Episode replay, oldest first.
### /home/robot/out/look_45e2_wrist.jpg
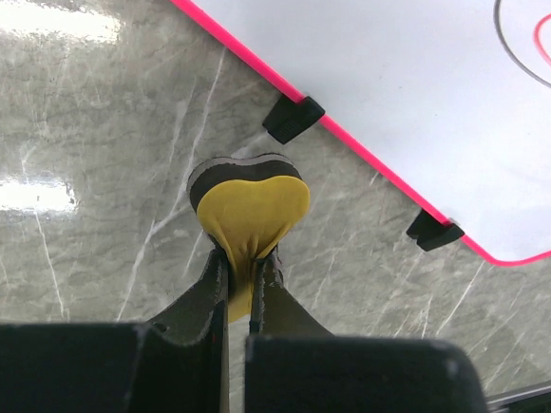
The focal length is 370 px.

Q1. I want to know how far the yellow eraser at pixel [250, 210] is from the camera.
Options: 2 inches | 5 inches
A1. 5 inches

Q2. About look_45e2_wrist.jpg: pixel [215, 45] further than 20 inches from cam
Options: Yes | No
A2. No

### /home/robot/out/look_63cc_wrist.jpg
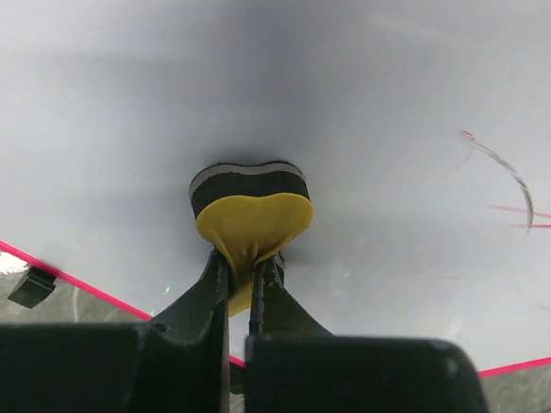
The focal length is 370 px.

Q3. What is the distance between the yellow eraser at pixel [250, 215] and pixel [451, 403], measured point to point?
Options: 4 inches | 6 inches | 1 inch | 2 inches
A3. 4 inches

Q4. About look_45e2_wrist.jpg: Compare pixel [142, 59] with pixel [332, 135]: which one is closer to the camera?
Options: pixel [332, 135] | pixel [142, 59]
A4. pixel [142, 59]

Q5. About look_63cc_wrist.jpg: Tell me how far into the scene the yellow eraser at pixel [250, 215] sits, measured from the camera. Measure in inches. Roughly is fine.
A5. 5 inches

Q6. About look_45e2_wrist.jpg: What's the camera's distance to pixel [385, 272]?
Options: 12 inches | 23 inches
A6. 12 inches

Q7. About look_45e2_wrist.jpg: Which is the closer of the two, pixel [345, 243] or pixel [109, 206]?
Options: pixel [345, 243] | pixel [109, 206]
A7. pixel [109, 206]

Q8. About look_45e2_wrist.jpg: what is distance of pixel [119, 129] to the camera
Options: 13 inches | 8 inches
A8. 8 inches

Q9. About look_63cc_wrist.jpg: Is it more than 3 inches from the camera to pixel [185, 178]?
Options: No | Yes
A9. Yes

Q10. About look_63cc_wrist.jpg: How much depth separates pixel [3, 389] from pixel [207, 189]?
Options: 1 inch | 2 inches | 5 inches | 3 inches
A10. 3 inches

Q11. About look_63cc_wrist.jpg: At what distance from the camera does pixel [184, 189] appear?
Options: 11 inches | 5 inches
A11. 5 inches

